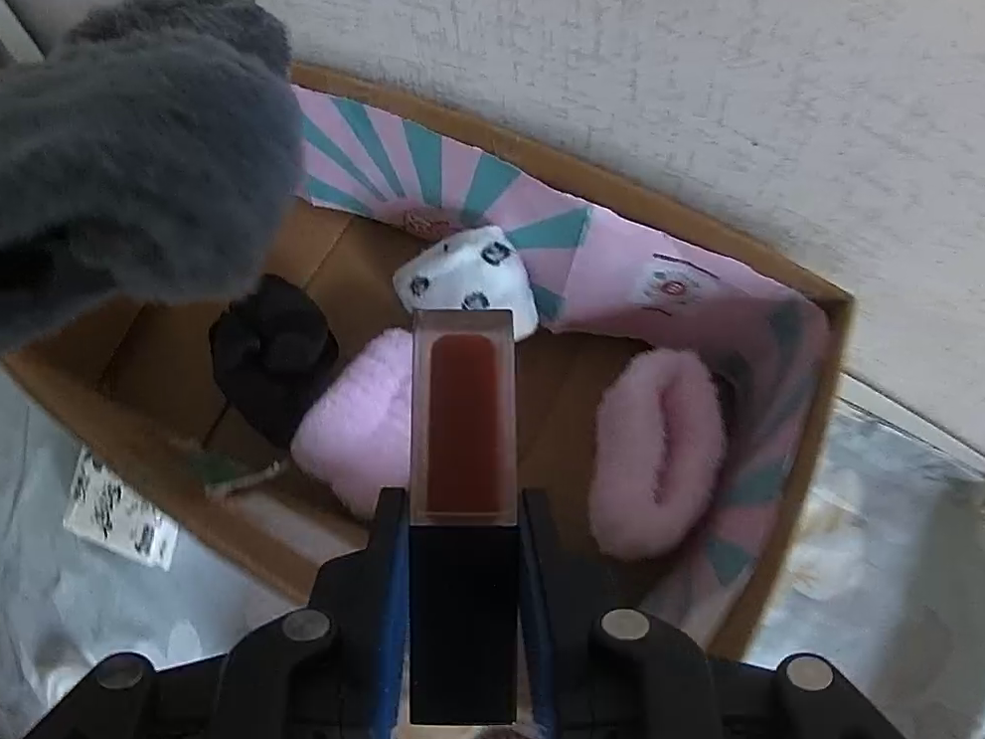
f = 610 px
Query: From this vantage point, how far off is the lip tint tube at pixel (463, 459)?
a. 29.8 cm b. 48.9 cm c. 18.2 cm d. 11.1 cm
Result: d.
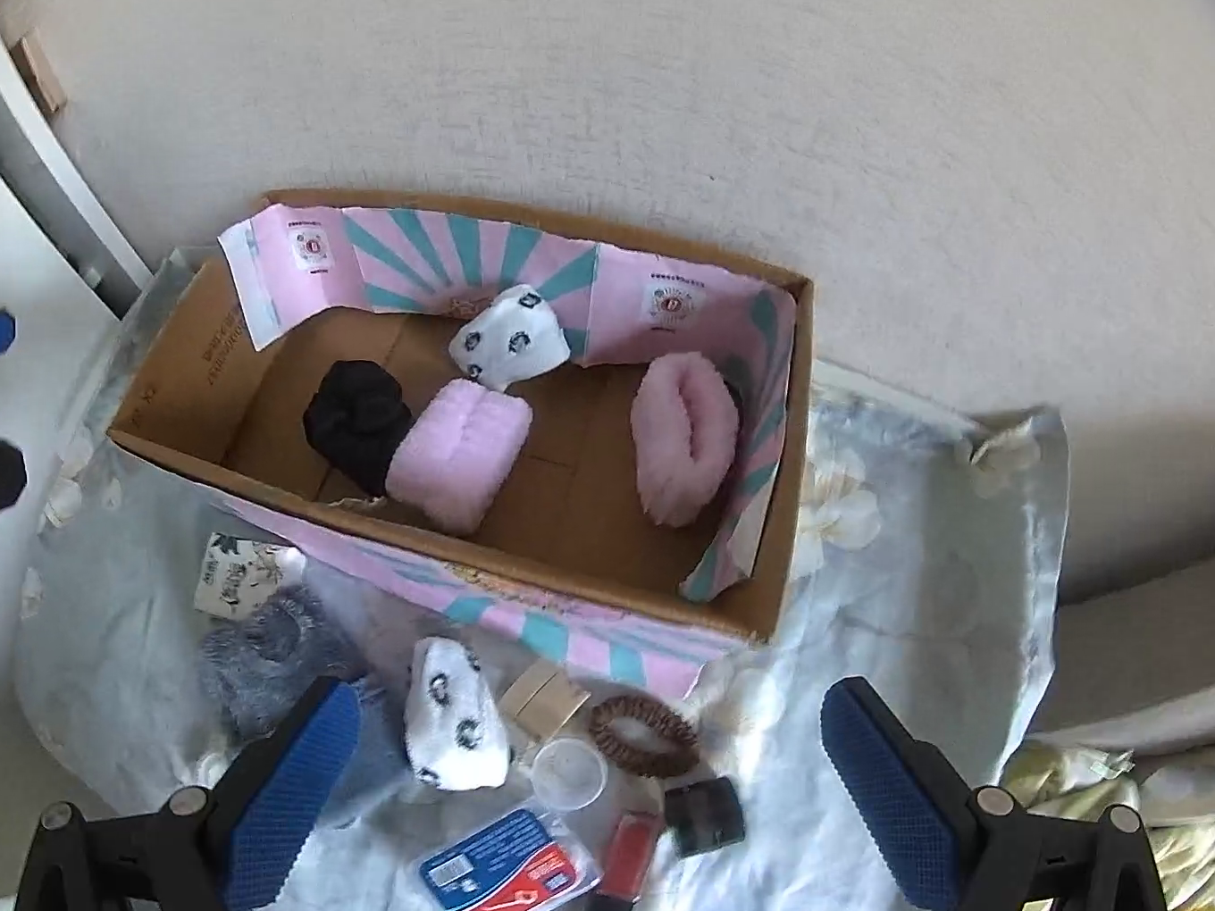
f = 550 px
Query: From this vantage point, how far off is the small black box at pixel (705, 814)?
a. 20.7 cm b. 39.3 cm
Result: a.
